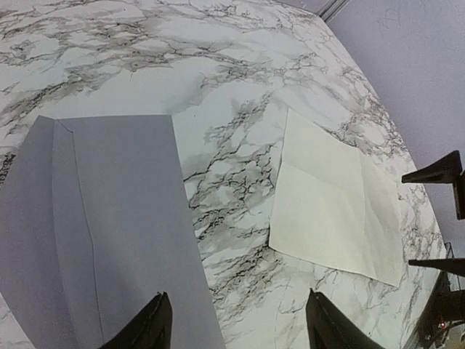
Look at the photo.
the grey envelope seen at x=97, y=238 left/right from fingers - left by 10.5 centimeters
